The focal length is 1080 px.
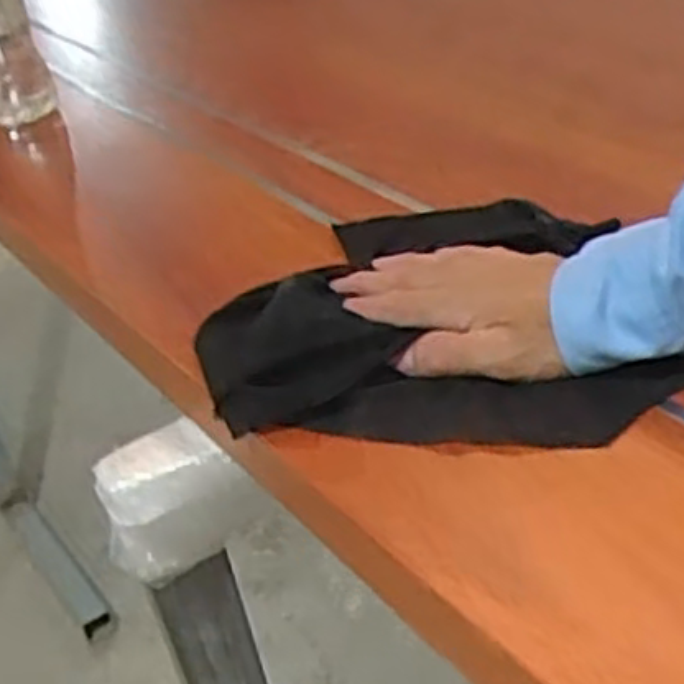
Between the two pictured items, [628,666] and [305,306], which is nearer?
[628,666]

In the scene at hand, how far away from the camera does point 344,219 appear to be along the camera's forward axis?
2.329 ft

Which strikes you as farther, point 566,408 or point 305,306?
point 305,306

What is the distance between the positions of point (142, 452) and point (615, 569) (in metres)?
0.285

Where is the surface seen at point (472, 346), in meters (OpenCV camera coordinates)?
(0.063, 0.002, 0.519)

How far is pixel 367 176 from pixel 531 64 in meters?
0.211

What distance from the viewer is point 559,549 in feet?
1.385

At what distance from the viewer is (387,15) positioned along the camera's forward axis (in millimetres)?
1029

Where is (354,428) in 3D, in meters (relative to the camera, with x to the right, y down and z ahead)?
(0.006, 0.041, 0.515)

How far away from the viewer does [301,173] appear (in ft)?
2.558

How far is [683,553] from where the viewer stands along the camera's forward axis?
1.337 feet

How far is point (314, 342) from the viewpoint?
1.761 feet

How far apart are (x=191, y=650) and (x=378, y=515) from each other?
0.852 ft

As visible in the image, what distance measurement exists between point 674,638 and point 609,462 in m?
0.102

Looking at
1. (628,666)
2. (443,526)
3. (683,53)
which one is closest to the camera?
(628,666)

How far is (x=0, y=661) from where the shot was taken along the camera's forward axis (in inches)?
75.10

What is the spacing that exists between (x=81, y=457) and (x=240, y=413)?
1.812 m

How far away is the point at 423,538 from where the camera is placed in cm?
44.4

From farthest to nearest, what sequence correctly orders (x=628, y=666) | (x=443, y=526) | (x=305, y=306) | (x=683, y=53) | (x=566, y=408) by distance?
(x=683, y=53), (x=305, y=306), (x=566, y=408), (x=443, y=526), (x=628, y=666)

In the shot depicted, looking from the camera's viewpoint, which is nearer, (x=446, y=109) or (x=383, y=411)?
(x=383, y=411)

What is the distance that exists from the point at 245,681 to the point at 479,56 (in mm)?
539

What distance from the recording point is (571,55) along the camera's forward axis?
2.890 feet

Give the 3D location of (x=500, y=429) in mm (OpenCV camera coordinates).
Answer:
(74, 41, 498)
